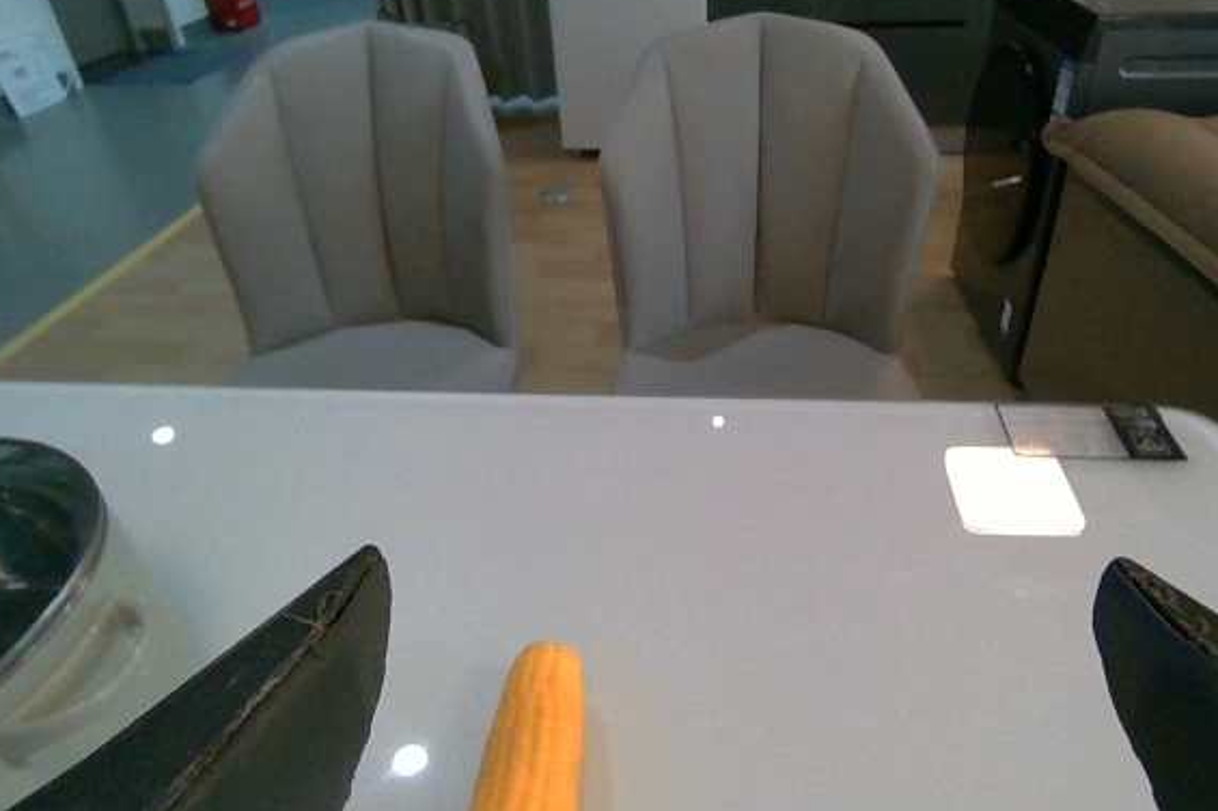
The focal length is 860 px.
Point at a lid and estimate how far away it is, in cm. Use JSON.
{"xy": [39, 501], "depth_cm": 45.6}
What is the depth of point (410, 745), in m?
0.453
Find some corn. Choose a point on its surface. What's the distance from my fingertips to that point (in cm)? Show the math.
Where the fingertips would meet: pixel (738, 585), depth ≈ 10.0 cm
Corn: pixel (524, 807), depth ≈ 37.2 cm
Ahead = object depth - fingertip depth = 37.2 - 10.0 = 27.2 cm
Right of the fingertips ≈ -7.2 cm
Down from the fingertips ≈ 15.9 cm
Straight-line distance = √(ahead² + right² + down²) = √(27.2² + (-7.2)² + 15.9²) = 32.3 cm
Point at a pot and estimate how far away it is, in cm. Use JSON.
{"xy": [82, 652], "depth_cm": 37.4}
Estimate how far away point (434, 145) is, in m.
1.196
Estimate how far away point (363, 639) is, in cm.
9.1
